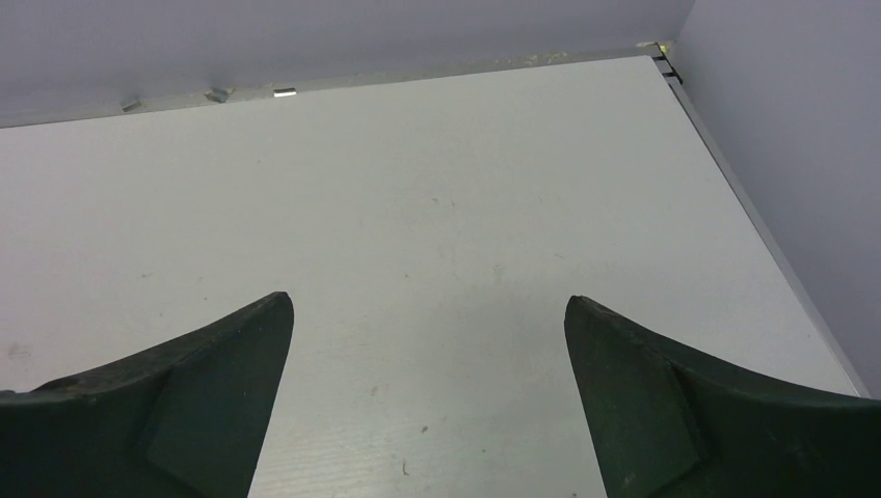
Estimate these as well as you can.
Along the approach vector, what's the offset from the TCP to the whiteboard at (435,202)? Measure in centimetres. Leave out the unit.
Answer:
21.5
